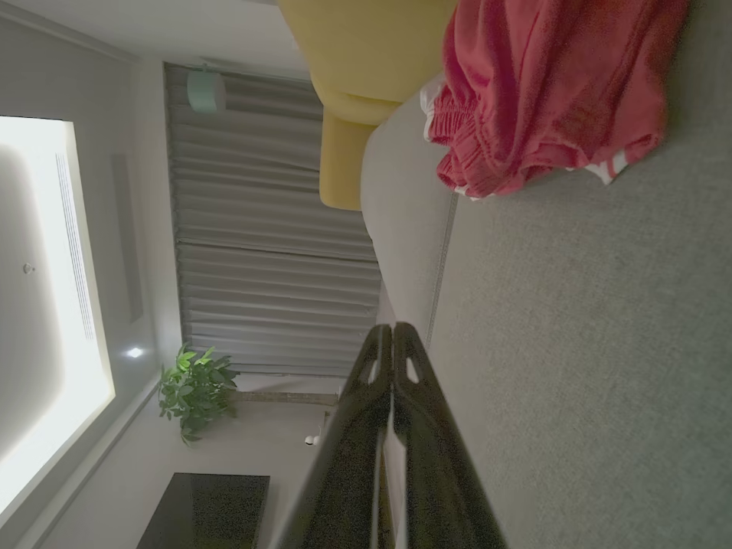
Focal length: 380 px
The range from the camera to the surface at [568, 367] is 17.6 centimeters.
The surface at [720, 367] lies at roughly 10.8 centimeters from the camera.
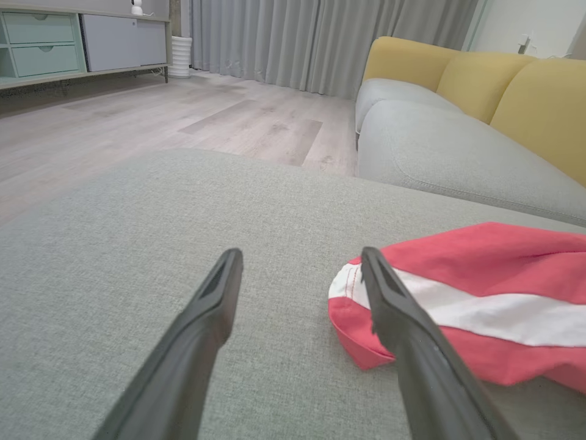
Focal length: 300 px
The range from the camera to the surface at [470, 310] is 19.8 centimeters.
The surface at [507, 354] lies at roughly 18.0 centimeters from the camera.
